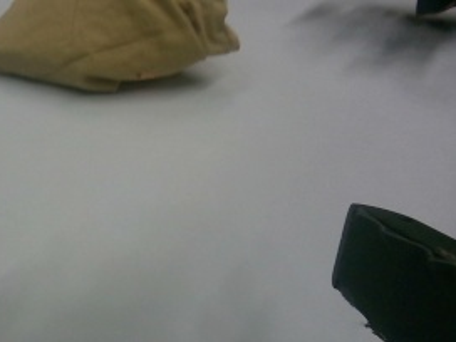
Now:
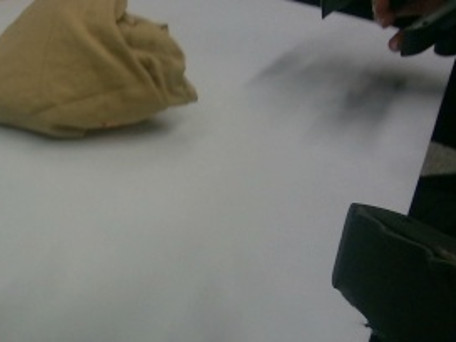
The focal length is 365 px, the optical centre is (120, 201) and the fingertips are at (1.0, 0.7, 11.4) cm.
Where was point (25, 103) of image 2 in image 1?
[57, 53]
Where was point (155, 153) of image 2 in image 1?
[191, 108]
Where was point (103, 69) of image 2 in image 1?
[138, 14]
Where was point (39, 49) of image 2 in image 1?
out of view
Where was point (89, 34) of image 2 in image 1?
out of view
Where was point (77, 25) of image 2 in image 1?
out of view
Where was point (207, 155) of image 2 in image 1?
[248, 106]
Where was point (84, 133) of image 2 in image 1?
[118, 86]
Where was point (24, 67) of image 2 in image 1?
[55, 16]
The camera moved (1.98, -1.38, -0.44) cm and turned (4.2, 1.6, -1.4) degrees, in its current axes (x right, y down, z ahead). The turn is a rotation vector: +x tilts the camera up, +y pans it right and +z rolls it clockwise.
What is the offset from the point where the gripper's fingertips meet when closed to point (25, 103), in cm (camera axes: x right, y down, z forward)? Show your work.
Same point in image 1: (57, 53)
Lens distortion: small
Corrected for the turn = (57, 53) rotated by (-4.2, -1.6, 1.4) degrees = (52, 81)
Parallax in x = 52 - 25 = 27 px
Pixels from centre = 52 - 120 = -68 px
Depth = (focal length * move right - pixels from centre * move ahead) / parallax = (365 * 1.98 - (-68) * (-0.44)) / 27 = (722.7 - 29.92) / 27 = 692.78 / 27 = 25.7 cm
Right of the camera = (x - centre x) * depth / focal length = (25 - 120) * 25.7 / 365 = -6.7 cm
Down from the camera = (y - centre y) * depth / focal length = (103 - 201) * 25.7 / 365 = -6.9 cm
From the fingertips = (right, down, depth) - fingertips = (-6.7, -6.9, 25.7) - (1.0, 0.7, 11.4) = (-7.7, -7.6, 14.3) cm
Is that point where the fingertips would close? no
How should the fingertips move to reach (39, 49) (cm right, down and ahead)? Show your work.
Same point in image 1: out of view, so can't triangulate
Depth by eye ~ 26.0 cm
Right of the camera = (x - centre x) * depth / focal length = (39 - 120) * 26.0 / 365 = -5.8 cm
Down from the camera = (y - centre y) * depth / focal length = (49 - 201) * 26.0 / 365 = -10.8 cm
From the fingertips = (right, down, depth) - fingertips = (-5.8, -10.8, 26.0) - (1.0, 0.7, 11.4) = (-6.8, -11.5, 14.6) cm
Is that point where the fingertips would close? no
